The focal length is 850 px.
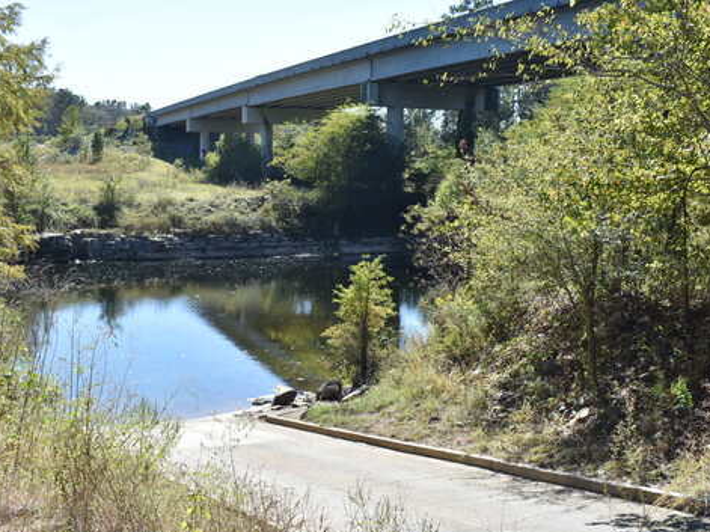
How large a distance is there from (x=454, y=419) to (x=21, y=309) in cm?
652

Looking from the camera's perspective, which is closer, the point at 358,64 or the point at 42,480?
the point at 42,480

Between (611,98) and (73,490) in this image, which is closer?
(73,490)

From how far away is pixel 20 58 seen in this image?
12644mm

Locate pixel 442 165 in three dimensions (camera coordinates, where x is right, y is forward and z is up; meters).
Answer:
(5.06, 49.67, 5.85)

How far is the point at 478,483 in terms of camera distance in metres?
8.93

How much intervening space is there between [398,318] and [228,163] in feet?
148

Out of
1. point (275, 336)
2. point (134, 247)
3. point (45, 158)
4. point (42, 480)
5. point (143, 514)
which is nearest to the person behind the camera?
point (143, 514)

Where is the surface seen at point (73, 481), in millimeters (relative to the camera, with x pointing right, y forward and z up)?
(-1790, 5364, -1369)

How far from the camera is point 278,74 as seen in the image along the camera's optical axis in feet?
184

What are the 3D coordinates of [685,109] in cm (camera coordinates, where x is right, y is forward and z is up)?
(300, 787, 143)

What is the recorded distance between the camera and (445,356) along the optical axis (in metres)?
14.7

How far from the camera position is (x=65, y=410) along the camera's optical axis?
849 centimetres

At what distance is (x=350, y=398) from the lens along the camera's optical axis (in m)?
15.2

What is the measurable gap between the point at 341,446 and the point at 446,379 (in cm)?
258

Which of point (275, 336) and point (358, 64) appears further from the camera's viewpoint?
point (358, 64)

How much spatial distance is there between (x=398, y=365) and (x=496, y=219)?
5057 millimetres

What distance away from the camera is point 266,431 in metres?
13.1

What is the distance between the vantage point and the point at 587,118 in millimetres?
10272

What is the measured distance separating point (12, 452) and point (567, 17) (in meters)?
27.1

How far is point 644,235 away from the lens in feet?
32.7

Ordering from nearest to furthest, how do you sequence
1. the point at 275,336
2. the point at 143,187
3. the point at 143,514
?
the point at 143,514 → the point at 275,336 → the point at 143,187

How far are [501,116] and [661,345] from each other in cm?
7176
